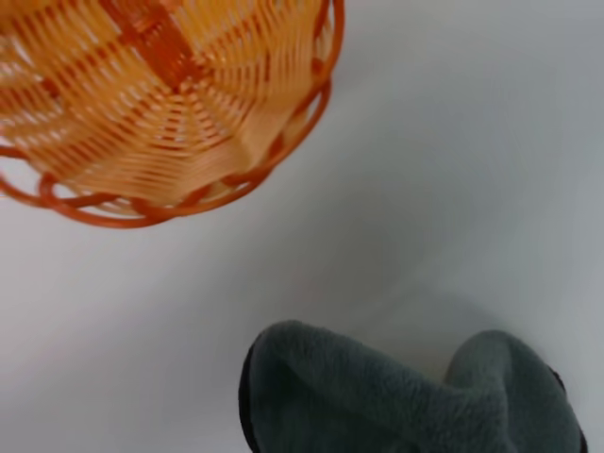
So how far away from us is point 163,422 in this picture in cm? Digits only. 32.6
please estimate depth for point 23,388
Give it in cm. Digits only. 33.0
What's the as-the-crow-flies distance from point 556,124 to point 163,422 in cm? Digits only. 27.4
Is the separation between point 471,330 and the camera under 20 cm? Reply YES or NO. NO
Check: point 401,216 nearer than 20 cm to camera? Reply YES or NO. NO
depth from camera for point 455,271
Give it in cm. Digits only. 32.6
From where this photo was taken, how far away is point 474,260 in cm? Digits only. 32.6
